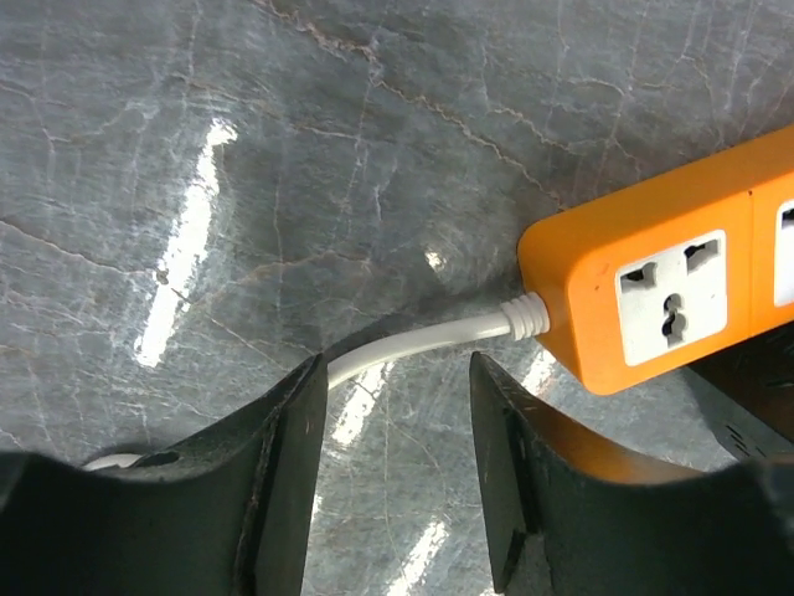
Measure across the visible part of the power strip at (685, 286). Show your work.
True size ≈ 5.5 cm
Edges: (646, 182), (711, 353)
Apparent size = √((711 − 646)² + (353 − 182)²) = 183 px
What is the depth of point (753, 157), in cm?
13.8
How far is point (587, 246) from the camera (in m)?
0.126
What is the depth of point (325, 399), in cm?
14.1
